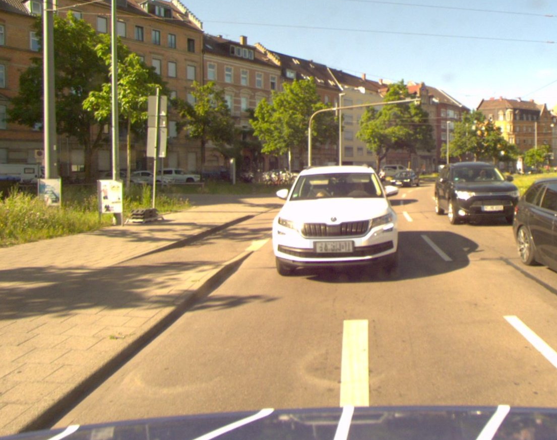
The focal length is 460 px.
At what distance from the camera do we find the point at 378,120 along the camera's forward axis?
55610 mm

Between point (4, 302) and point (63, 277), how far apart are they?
137 cm

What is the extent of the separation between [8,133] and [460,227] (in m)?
43.7

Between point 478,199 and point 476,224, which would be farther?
point 476,224

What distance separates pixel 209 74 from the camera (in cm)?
5752

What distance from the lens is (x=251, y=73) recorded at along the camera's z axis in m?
61.9

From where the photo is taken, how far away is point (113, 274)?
814 cm

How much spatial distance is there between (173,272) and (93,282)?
118cm

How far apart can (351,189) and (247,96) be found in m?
56.6

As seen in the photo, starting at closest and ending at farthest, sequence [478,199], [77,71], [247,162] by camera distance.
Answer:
[478,199]
[77,71]
[247,162]

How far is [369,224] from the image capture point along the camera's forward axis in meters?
6.46

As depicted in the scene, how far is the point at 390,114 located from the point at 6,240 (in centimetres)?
4982

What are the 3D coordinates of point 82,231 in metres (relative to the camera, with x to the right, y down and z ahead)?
(-4.57, 0.21, 12.19)

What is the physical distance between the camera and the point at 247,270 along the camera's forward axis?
8394 mm

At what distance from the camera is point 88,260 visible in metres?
9.23

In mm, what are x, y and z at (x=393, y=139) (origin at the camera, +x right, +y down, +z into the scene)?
(14837, -9993, 55121)

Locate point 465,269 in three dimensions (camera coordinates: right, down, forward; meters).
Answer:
(3.11, 0.82, 7.17)

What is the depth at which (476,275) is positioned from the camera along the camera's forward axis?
6801 millimetres

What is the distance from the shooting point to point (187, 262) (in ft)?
30.1

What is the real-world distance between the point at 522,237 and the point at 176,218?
12046mm

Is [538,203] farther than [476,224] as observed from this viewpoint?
No

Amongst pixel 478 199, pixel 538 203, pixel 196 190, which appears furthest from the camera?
pixel 196 190

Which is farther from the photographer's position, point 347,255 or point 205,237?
point 205,237
